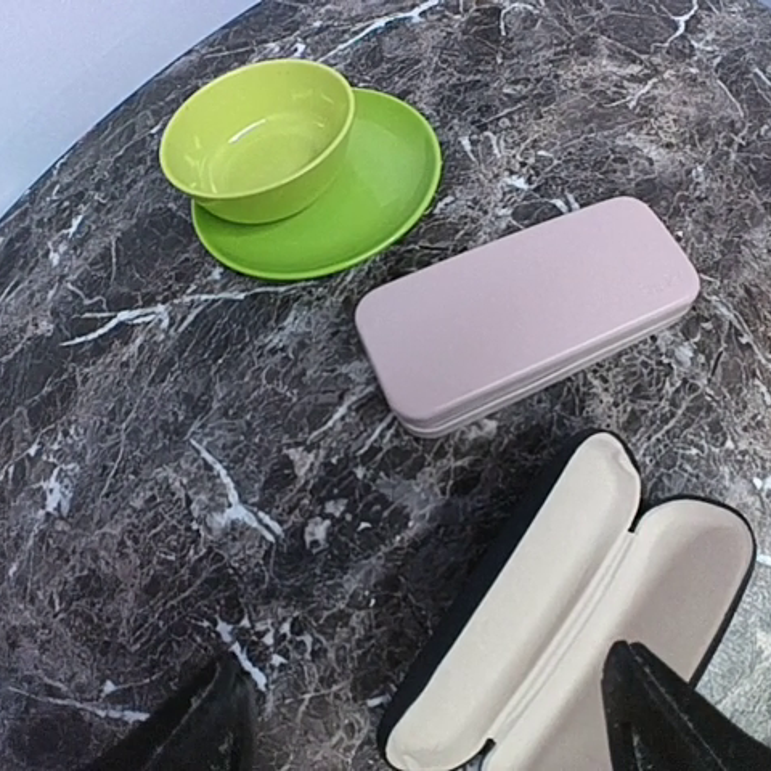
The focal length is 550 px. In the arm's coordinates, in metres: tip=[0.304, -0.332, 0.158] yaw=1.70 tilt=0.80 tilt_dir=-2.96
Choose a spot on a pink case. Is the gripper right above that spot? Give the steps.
Pink case: at (466, 336)
Going straight down, the gripper lands at: (445, 642)
Gap right in the image: about 0.013 m
Gap up in the image: about 0.127 m
Image right, in the arm's axes = (cos(yaw), sin(yaw)) = (cos(1.70), sin(1.70)) = (-0.129, 0.992)
Image up, in the arm's axes = (-sin(yaw), cos(yaw)) = (-0.992, -0.129)
Move = gap right * image right + gap up * image up = 0.013 * (-0.129, 0.992) + 0.127 * (-0.992, -0.129) = (-0.128, -0.003) m
New position = tip + move = (0.304, -0.332) + (-0.128, -0.003) = (0.176, -0.335) m
Length of the move = sqrt((-0.128)^2 + (-0.003)^2) = 0.128 m
Lined up (within 0.02 m)? 0.128 >= 0.02, so no
